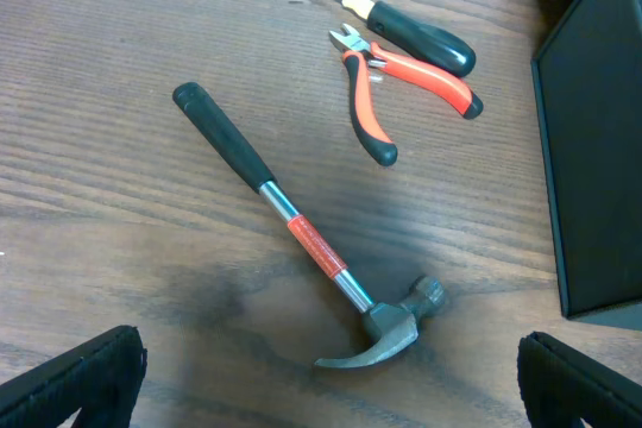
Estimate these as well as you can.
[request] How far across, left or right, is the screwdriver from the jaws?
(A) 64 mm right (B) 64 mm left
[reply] (A) 64 mm right
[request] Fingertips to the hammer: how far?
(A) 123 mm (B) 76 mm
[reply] (B) 76 mm
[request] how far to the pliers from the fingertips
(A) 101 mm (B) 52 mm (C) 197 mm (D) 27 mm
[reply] (C) 197 mm
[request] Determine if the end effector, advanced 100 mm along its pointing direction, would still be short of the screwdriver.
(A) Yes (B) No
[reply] (A) Yes
